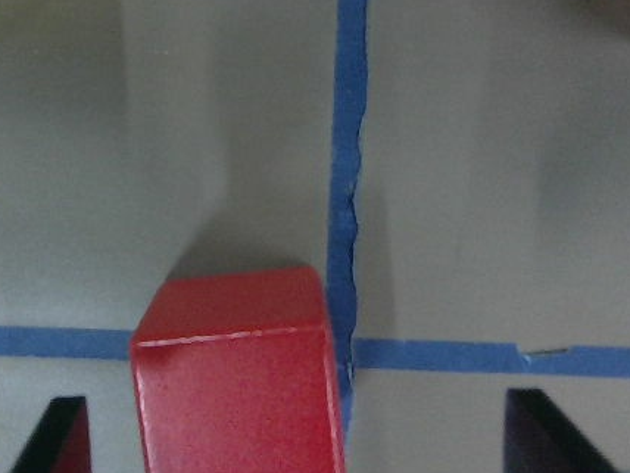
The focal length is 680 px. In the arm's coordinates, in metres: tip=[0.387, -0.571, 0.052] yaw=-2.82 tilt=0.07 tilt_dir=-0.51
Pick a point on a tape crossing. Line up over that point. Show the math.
Tape crossing: pixel (358, 357)
Going straight down, the gripper lands at: (291, 399)
Gap right in the image ≈ 0.022 m
Gap up in the image ≈ -0.006 m (measured in the arm's xy plane; from this camera angle, the point appears above the landing spot)
Image right, in the arm's axes = (cos(yaw), sin(yaw)) = (cos(-2.82), sin(-2.82)) = (-0.949, -0.316)
Image up, in the arm's axes = (-sin(yaw), cos(yaw)) = (0.316, -0.949)
Move = gap right × image right + gap up × image up = 0.022 × (-0.949, -0.316) + (-0.006) × (0.316, -0.949) = (-0.023, -0.001) m
Goal = tip + move = (0.387, -0.571) + (-0.023, -0.001) = (0.364, -0.572) m
Distance to move = √((-0.023)² + (-0.001)²) = 0.023 m
Lined up before the move (within 0.02 m)? 0.023 ≥ 0.02, so no
